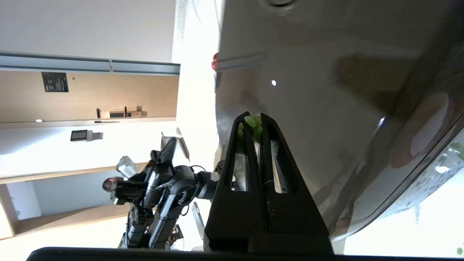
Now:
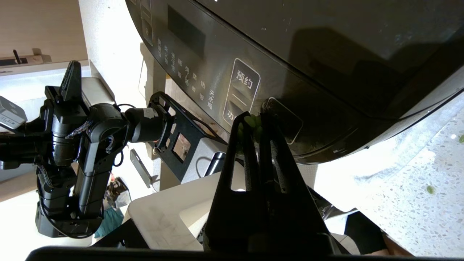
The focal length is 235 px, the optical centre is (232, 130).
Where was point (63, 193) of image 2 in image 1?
[142, 229]
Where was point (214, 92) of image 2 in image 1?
hidden
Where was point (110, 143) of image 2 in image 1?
[183, 196]
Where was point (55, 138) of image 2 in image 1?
[149, 187]
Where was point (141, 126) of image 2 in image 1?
[207, 186]
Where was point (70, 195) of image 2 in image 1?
[145, 232]
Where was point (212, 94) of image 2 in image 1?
hidden
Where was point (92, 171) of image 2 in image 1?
[165, 216]
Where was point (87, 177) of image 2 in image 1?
[161, 221]
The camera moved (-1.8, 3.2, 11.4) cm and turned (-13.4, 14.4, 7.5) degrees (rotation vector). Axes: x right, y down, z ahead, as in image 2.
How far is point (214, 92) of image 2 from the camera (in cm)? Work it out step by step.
In image 1: hidden, so can't triangulate
Depth ≈ 15.7 cm
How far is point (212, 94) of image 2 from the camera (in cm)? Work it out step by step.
In image 1: hidden, so can't triangulate
Depth ≈ 15.9 cm
